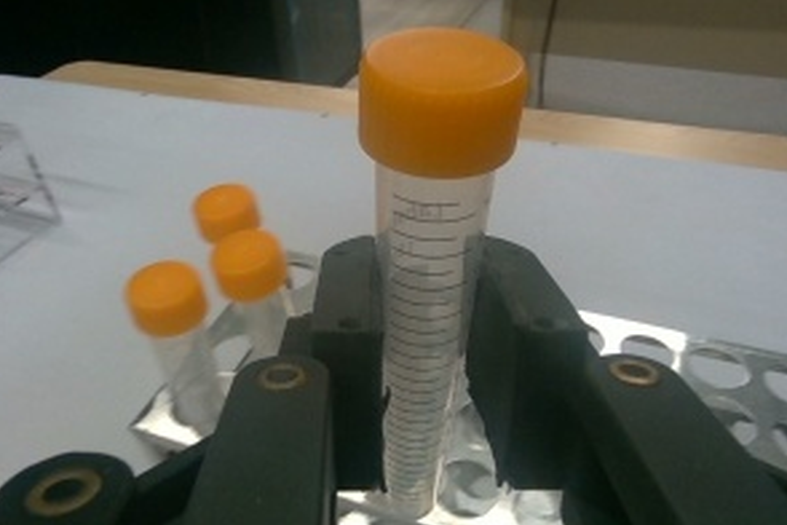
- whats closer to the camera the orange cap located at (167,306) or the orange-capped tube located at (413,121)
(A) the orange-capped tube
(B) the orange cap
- (A)
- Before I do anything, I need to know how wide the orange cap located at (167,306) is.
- 19 mm.
